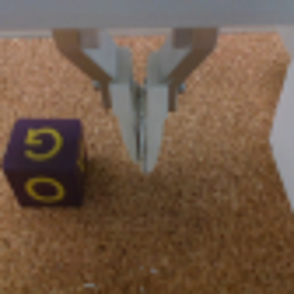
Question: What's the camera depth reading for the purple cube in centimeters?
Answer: Approximately 18.0 centimeters

